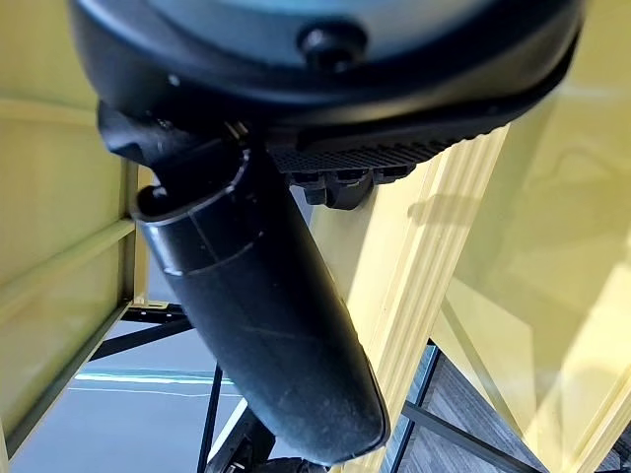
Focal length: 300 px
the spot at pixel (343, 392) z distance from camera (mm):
82
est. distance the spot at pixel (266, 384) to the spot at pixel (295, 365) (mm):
9
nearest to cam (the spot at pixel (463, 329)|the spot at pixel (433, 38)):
spot at pixel (433, 38)
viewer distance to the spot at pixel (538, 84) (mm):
62
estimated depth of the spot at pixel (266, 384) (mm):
73
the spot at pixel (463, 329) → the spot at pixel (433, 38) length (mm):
796
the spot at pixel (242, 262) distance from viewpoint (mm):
61
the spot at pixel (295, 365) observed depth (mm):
72
